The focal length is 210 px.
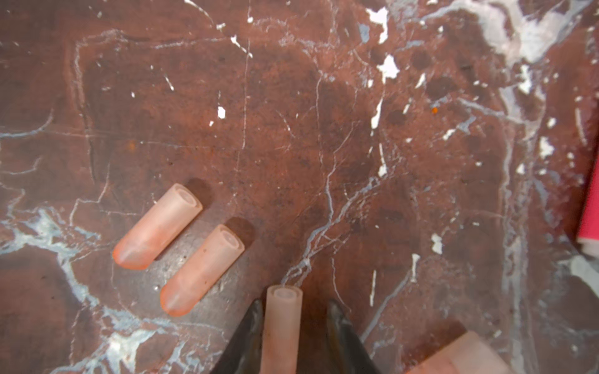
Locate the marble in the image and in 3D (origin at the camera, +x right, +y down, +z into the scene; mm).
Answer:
[323,129], at (15, -27, 101)

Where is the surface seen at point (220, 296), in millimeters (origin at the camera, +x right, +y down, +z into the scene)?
(-33, 47, 99)

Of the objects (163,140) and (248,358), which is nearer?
(248,358)

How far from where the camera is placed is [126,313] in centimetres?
9.9

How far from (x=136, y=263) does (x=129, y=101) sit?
7.2 cm

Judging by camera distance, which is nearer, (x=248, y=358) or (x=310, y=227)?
(x=248, y=358)

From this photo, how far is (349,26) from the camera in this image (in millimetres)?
103

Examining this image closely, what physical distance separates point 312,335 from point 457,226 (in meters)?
0.083

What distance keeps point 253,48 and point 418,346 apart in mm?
153

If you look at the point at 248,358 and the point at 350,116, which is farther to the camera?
the point at 350,116

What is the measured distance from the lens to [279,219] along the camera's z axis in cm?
10.0

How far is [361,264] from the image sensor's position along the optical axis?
9.9 centimetres

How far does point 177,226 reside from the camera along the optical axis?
9.2 cm

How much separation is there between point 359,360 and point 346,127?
0.278 feet

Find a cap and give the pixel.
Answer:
[281,333]

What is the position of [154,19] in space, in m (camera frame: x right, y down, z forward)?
(-0.068, -0.078, 0.104)

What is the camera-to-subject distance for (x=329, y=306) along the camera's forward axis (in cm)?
8.7

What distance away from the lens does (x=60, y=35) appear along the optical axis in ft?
0.341

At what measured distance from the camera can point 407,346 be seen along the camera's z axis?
0.097 m
